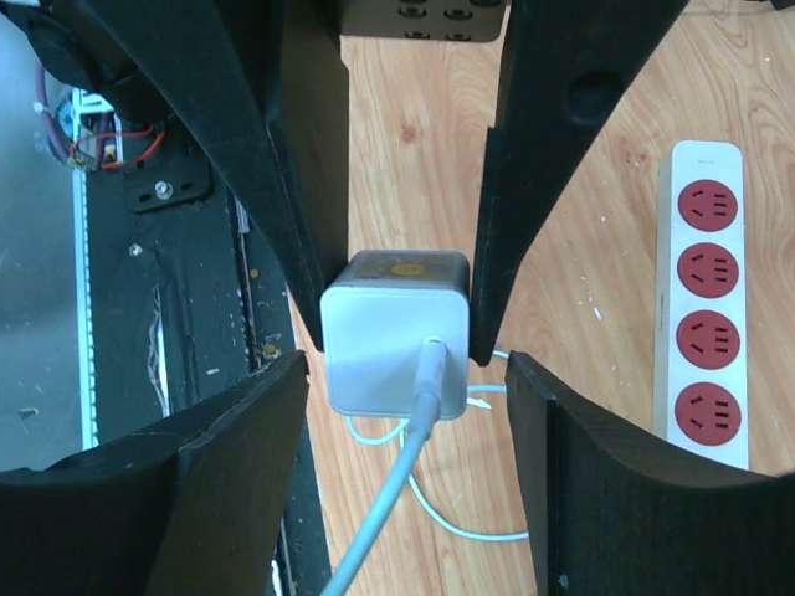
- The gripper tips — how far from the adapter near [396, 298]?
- Approximately 4.0 centimeters.
